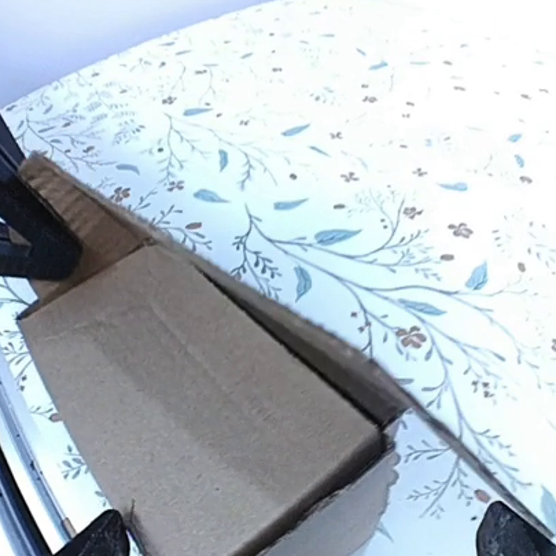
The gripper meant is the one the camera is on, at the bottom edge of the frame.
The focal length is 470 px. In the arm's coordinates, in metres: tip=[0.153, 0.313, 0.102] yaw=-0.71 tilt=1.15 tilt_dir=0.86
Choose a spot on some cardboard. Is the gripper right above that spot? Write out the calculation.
Cardboard: pixel (229, 424)
Going straight down, the gripper lands at: (302, 536)
Error right in the image ≈ -0.017 m
Error up in the image ≈ 0.025 m
Image right, in the arm's axes = (cos(yaw), sin(yaw)) = (cos(-0.71), sin(-0.71)) = (0.758, -0.652)
Image up, in the arm's axes = (-sin(yaw), cos(yaw)) = (0.652, 0.758)
Move = error right · image right + error up · image up = -0.017 · (0.758, -0.652) + 0.025 · (0.652, 0.758) = (0.003, 0.030) m
New position = tip + move = (0.153, 0.313) + (0.003, 0.030) = (0.156, 0.343) m
Distance to move = √(0.003² + 0.030²) = 0.030 m
Lined up (within 0.02 m)? 0.030 ≥ 0.02, so no
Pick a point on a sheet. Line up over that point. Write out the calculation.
Sheet: pixel (446, 194)
Going straight down, the gripper lands at: (302, 536)
Error right in the image ≈ 0.109 m
Error up in the image ≈ 0.245 m
Image right, in the arm's axes = (cos(yaw), sin(yaw)) = (cos(-0.71), sin(-0.71)) = (0.758, -0.652)
Image up, in the arm's axes = (-sin(yaw), cos(yaw)) = (0.652, 0.758)
Move = error right · image right + error up · image up = 0.109 · (0.758, -0.652) + 0.245 · (0.652, 0.758) = (0.242, 0.115) m
New position = tip + move = (0.153, 0.313) + (0.242, 0.115) = (0.395, 0.428) m
Distance to move = √(0.242² + 0.115²) = 0.268 m
Lined up before the move (within 0.02 m)? 0.268 ≥ 0.02, so no
